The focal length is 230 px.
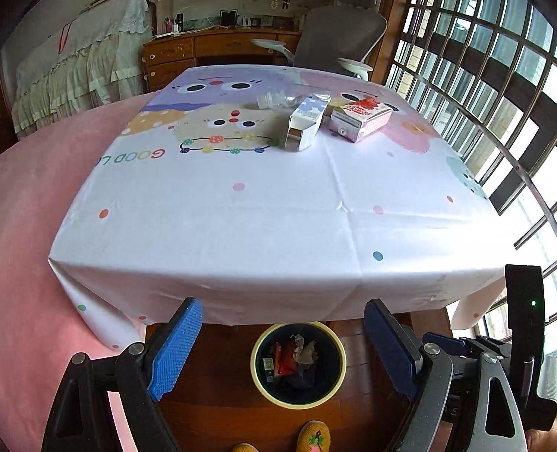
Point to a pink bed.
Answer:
(15, 247)

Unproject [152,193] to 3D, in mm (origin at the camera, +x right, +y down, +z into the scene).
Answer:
(-136, -37, 220)

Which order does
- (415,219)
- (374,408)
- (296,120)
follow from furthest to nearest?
(374,408) > (296,120) > (415,219)

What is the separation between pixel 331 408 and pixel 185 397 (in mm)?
516

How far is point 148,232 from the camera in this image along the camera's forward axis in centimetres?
19.1

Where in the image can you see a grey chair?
(338, 35)

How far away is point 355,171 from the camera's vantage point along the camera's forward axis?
0.887 ft

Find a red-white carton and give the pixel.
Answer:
[361,120]

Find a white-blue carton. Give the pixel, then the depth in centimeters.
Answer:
[306,121], 27.0 centimeters

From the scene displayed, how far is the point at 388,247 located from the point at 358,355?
0.711 meters

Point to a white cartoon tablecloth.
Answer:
(273,217)

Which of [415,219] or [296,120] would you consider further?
[296,120]

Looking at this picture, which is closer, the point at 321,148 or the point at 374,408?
the point at 321,148

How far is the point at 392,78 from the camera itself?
955 mm

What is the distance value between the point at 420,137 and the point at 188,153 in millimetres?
435

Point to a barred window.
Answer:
(497, 79)

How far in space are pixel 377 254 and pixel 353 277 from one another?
36mm

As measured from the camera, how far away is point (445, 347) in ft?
0.543

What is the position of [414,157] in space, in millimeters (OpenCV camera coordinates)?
(224, -118, 321)

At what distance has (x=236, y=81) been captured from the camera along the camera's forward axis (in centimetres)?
44.8

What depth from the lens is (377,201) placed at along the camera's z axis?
0.791 feet

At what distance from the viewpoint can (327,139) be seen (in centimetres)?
30.9

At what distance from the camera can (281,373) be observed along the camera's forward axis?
58.8 centimetres
